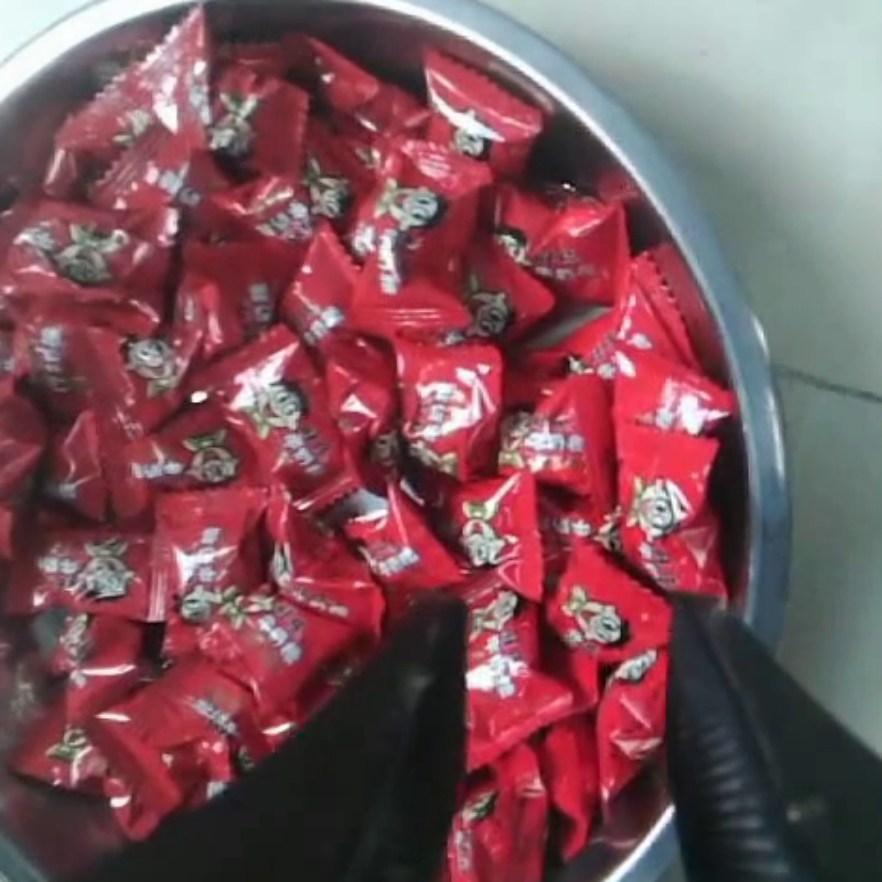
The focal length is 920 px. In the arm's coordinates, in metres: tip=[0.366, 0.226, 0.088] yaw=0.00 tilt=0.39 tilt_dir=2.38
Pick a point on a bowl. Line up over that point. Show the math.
Bowl: at (34, 835)
Going straight down, the gripper lands at: (662, 541)
Offset right in the picture ≈ -0.152 m
Offset up in the picture ≈ -0.084 m
Picture right, in the arm's axes = (cos(yaw), sin(yaw)) = (cos(0.00), sin(0.00)) = (1.000, 0.000)
Picture up, in the arm's axes = (-sin(yaw), cos(yaw)) = (0.000, 1.000)
Move = offset right × picture right + offset up × picture up = -0.152 × (1.000, 0.000) + (-0.084) × (0.000, 1.000) = (-0.152, -0.084) m
Target = tip + move = (0.366, 0.226) + (-0.152, -0.084) = (0.214, 0.142) m
Length of the move = √((-0.152)² + (-0.084)²) = 0.174 m
Lined up to begin with (within 0.02 m)? 0.174 ≥ 0.02, so no
